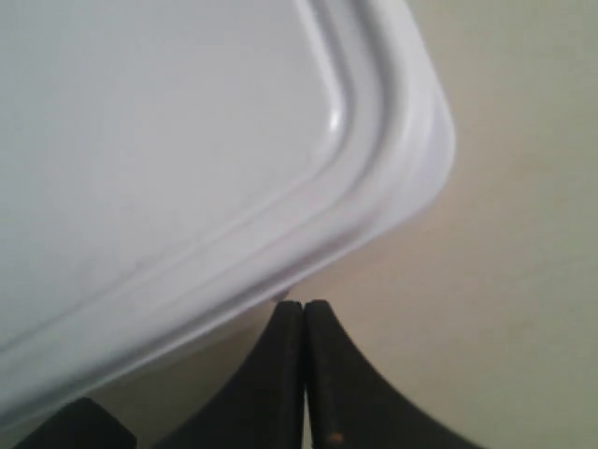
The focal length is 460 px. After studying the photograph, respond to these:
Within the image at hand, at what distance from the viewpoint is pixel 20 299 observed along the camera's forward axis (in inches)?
6.40

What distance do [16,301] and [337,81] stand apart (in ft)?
0.442

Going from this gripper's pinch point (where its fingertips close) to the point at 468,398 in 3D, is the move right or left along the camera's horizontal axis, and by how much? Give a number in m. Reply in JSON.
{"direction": "right", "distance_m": 0.044}

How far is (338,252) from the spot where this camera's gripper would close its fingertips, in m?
0.033

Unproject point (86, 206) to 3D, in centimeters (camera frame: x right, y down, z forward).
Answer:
(-7.3, 0.0, 16.1)

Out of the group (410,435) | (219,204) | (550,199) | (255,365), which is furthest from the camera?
(219,204)

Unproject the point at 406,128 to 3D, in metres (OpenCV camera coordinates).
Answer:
(0.034, -0.024, 0.142)

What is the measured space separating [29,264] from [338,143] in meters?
0.116

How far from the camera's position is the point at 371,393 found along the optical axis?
0.247 feet

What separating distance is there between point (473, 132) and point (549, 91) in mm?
22

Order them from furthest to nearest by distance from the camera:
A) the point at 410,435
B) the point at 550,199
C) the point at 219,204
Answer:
the point at 219,204 > the point at 550,199 > the point at 410,435

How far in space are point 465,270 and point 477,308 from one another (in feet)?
0.034

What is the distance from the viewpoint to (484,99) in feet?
0.437

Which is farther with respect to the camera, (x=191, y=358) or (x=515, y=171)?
(x=191, y=358)

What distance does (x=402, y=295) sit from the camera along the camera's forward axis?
135 mm

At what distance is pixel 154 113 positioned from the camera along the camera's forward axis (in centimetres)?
16.1

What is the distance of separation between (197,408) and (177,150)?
3.42 inches

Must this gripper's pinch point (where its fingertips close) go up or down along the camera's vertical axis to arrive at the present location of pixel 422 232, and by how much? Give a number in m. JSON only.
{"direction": "up", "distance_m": 0.026}

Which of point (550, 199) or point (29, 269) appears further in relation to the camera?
point (29, 269)

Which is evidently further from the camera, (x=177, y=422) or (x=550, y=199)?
(x=177, y=422)

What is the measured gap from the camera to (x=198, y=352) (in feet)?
0.512

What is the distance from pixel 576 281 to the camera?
0.117m

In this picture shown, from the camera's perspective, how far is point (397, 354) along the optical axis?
133 mm

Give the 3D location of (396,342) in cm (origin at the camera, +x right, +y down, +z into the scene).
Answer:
(2.9, 3.9, 13.3)

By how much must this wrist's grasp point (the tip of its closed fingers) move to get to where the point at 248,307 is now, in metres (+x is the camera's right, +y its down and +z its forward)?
(-0.018, -0.001, 0.030)

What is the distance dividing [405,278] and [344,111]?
57 mm

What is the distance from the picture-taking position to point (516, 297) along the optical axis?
0.122 meters
